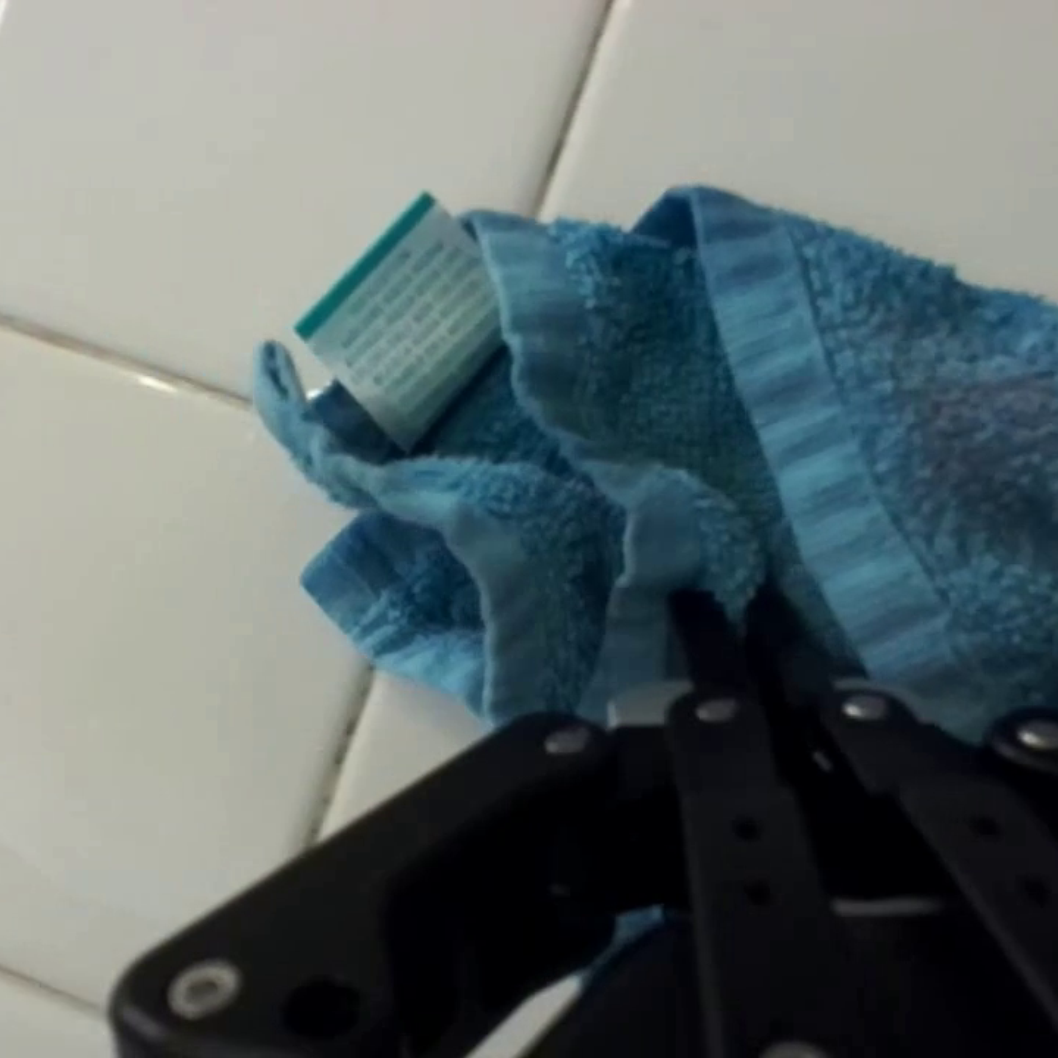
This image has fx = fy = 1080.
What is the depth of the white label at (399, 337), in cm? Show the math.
Physical size ≈ 3.0 cm
Edge pixels: (349, 391), (479, 253)
Size in pixels = √((479 − 349)² + (391 − 253)²) = 190 px
Distance = focal length × physical size / size in pixels = 1080 × 3.0 / 190 = 17.1 cm
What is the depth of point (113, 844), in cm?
19.5
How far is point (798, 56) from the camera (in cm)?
18.5
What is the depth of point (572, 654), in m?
0.168
